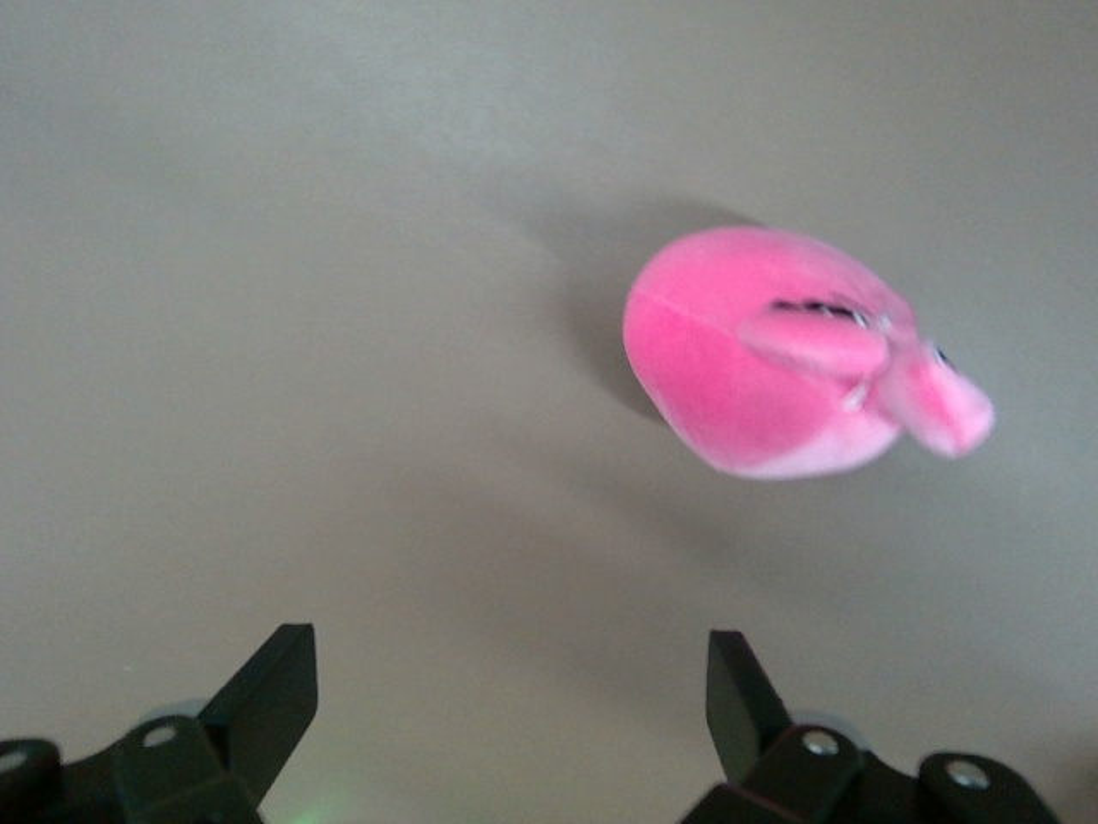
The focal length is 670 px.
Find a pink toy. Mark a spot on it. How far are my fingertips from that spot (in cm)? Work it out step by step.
Where the fingertips would meet: at (512, 670), depth ≈ 16.4 cm
Pink toy: at (776, 352), depth ≈ 31.8 cm
Ahead = object depth - fingertip depth = 31.8 - 16.4 = 15.4 cm
Right of the fingertips ≈ 11.7 cm
Down from the fingertips ≈ -9.4 cm
Straight-line distance = √(ahead² + right² + down²) = √(15.4² + 11.7² + (-9.4)²) = 21.5 cm
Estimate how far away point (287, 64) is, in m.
0.43
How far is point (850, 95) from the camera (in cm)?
42.0
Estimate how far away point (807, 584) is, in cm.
51.4
